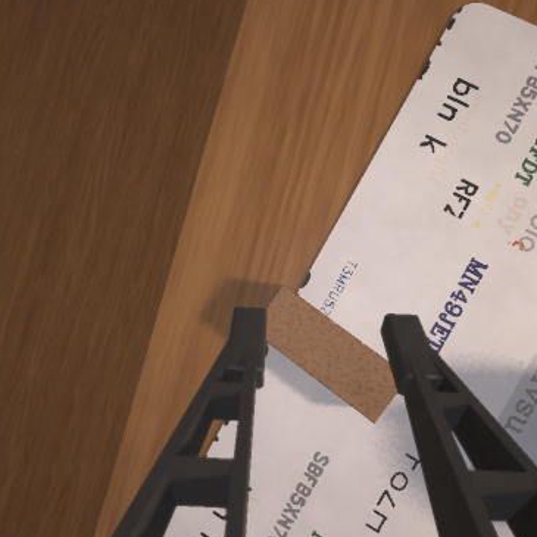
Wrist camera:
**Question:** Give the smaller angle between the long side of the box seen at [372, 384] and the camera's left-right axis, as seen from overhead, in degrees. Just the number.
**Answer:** 36

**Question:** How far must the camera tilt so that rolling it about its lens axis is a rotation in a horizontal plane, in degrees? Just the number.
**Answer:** 7

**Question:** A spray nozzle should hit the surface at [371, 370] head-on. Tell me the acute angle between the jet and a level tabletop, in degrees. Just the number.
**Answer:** 90

